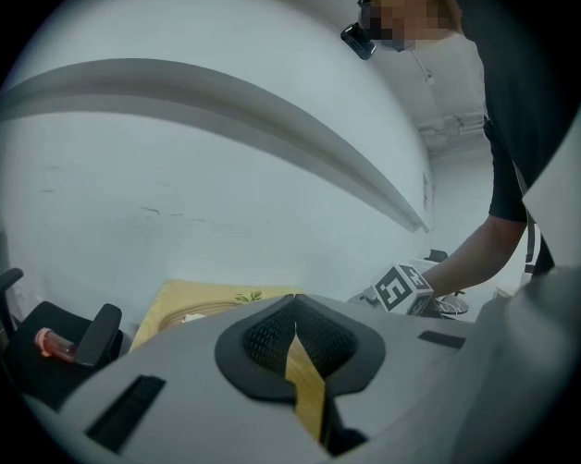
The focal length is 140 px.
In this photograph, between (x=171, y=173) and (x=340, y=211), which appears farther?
(x=340, y=211)

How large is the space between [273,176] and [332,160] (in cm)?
42.5

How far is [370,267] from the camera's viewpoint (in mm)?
1179

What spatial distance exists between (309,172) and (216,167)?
45.1cm

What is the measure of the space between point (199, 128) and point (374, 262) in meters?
1.57

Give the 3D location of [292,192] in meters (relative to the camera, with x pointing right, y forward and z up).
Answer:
(0.011, 0.658, 0.190)

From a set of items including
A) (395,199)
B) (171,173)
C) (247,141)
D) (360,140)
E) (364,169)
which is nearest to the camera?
(171,173)

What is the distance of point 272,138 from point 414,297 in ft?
2.36

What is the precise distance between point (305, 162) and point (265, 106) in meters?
0.33

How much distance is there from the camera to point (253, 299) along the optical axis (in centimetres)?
50.0

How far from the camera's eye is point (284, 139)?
601 millimetres

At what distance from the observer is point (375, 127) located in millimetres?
716

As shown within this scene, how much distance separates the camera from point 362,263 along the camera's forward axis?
1.08m

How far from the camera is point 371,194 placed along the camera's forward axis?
106.7cm

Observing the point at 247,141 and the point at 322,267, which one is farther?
the point at 322,267

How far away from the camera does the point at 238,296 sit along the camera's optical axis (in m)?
0.48

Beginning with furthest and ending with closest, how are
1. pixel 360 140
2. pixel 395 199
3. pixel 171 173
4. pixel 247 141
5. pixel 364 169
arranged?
pixel 395 199 > pixel 364 169 > pixel 360 140 > pixel 247 141 > pixel 171 173

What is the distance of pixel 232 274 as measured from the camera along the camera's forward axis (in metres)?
0.55

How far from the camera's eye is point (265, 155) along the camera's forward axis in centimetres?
56.6

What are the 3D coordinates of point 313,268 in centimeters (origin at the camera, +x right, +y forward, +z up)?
(13.0, 78.4, -21.1)

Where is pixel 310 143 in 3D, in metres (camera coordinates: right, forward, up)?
(0.107, 0.672, 0.476)

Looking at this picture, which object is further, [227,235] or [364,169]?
[364,169]

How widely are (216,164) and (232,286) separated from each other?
49.6 cm
